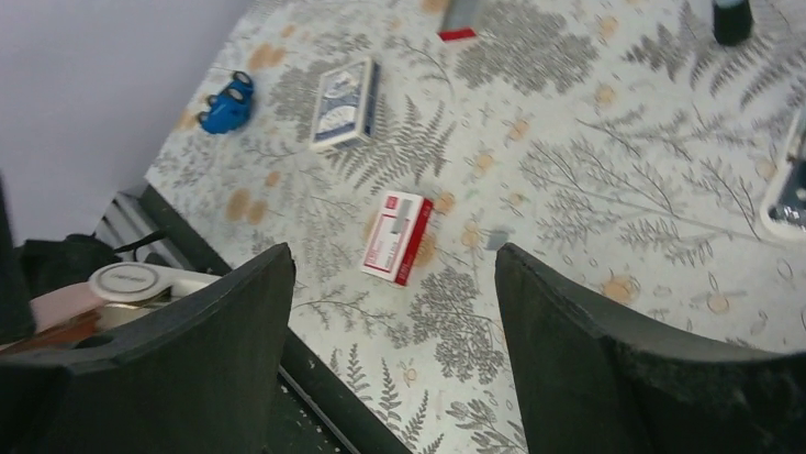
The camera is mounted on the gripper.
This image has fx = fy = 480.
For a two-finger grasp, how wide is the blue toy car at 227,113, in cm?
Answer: 4.4 cm.
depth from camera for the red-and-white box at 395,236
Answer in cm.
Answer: 35.8 cm.
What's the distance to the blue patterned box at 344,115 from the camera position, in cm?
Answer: 44.5 cm.
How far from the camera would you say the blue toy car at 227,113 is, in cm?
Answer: 54.7 cm.
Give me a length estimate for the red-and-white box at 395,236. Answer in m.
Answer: 0.067 m.
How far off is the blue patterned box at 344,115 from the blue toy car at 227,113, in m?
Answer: 0.179 m.
